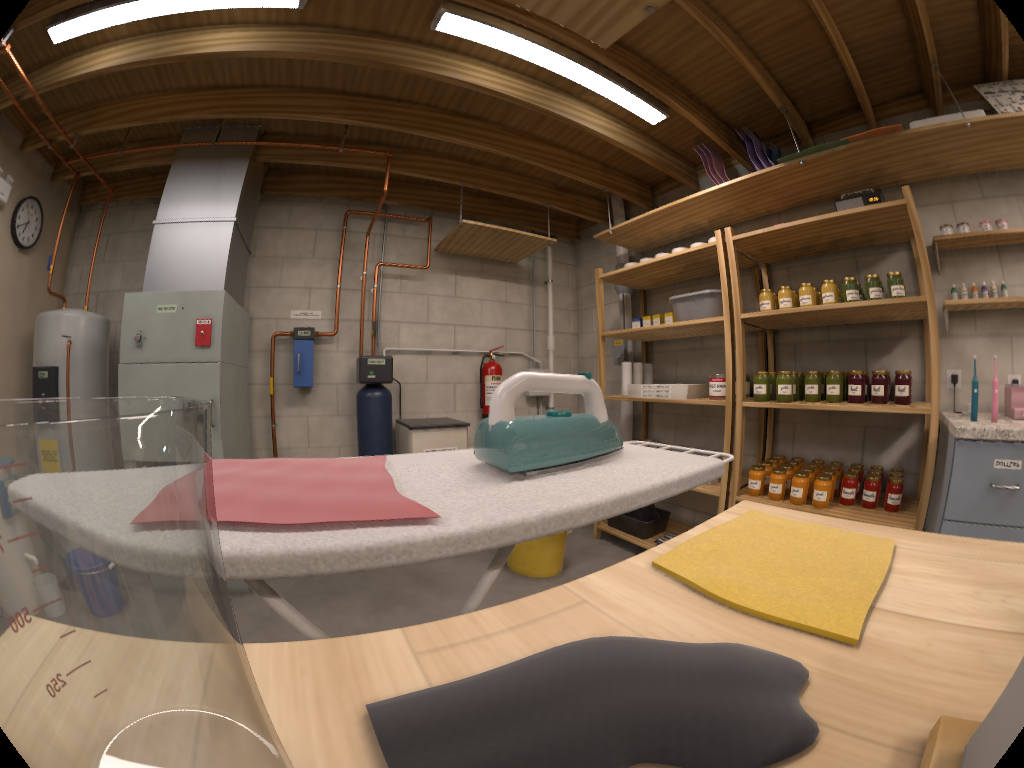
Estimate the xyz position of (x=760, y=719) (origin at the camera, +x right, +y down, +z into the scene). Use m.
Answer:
(0.104, 0.140, 0.084)

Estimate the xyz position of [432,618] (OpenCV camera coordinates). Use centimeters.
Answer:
(-34.0, 100.2, 134.5)

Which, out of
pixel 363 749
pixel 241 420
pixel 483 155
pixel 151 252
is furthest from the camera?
pixel 483 155

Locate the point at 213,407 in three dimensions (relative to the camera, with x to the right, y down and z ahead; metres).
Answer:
(-1.284, 0.101, 1.236)

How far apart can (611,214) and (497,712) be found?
3.01 meters

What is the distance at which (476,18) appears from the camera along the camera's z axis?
884 mm

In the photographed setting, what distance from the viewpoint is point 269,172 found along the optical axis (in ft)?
5.80

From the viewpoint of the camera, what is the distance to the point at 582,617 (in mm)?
202

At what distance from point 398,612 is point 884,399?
2.19 metres

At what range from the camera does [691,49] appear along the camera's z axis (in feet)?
3.19

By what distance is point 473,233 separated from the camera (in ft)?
7.06

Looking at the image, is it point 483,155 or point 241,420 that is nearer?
point 241,420

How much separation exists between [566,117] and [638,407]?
188.0 cm

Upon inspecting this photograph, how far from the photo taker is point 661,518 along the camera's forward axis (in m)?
1.95

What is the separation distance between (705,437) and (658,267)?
1.03 m

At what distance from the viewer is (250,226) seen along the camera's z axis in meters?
1.69

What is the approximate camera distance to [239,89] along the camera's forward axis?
39.27 inches

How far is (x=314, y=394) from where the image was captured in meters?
2.07

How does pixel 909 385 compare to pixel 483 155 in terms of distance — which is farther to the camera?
pixel 483 155

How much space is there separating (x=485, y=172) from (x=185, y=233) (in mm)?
1783

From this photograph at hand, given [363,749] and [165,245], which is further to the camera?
[165,245]

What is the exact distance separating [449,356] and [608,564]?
1.67 metres

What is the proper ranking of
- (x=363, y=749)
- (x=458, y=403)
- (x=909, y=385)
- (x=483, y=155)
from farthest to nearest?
(x=458, y=403) > (x=483, y=155) > (x=909, y=385) > (x=363, y=749)
